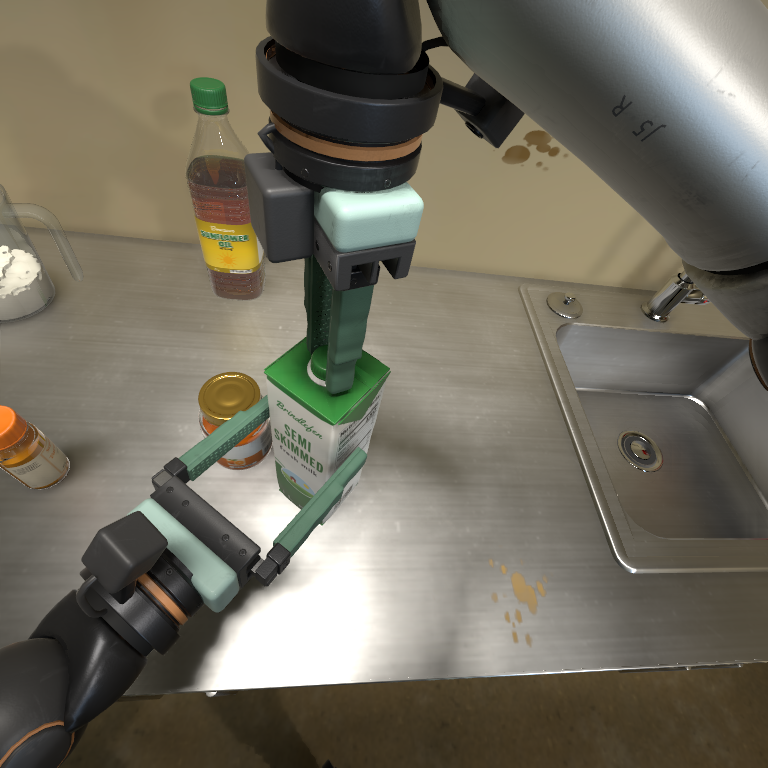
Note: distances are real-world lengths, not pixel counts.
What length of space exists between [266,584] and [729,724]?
1.657 meters

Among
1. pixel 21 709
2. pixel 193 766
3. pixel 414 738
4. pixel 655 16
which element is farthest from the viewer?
pixel 414 738

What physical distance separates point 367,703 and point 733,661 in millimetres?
954

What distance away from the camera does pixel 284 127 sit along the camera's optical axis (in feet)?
0.494

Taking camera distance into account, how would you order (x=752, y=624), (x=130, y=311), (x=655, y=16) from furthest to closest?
(x=130, y=311) → (x=752, y=624) → (x=655, y=16)

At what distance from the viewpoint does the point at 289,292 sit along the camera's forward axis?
66.4cm

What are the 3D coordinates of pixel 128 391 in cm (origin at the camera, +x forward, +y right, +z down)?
(51.4, -32.1, 0.9)

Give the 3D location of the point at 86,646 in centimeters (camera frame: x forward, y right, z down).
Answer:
(20.9, -15.3, 13.5)

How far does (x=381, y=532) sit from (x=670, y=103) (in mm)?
428

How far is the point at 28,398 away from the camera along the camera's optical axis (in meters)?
0.488

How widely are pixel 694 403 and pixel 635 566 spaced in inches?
23.59

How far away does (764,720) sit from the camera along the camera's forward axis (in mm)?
1208

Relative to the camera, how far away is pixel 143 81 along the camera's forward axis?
51.2 centimetres

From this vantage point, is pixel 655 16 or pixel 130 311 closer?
pixel 655 16

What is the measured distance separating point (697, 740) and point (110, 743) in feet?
5.096

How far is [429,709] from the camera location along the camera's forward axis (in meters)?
1.101

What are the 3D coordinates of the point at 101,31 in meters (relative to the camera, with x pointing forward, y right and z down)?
(0.472, -0.326, -0.407)

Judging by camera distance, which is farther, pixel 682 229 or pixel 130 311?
pixel 130 311

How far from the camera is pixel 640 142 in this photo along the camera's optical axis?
13.6 cm

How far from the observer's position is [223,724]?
3.347 ft

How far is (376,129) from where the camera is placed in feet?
0.460

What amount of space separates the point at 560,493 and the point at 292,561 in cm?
33.9

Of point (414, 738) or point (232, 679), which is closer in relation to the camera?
point (232, 679)
